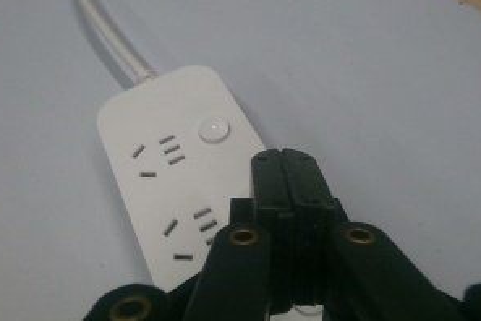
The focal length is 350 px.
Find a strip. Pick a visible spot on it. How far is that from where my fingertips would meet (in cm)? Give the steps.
Where the fingertips would meet: at (270, 176), depth ≈ 11.2 cm
Strip: at (170, 175), depth ≈ 15.8 cm
Forward = object depth − fingertip depth = 15.8 − 11.2 = 4.6 cm
Right of the fingertips ≈ -4.1 cm
Down from the fingertips ≈ 0.3 cm
Straight-line distance = √(forward² + right² + down²) = √(4.6² + (-4.1)² + 0.3²) = 6.2 cm
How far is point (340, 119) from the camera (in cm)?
20.6
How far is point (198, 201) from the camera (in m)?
0.151
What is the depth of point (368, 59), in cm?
22.9
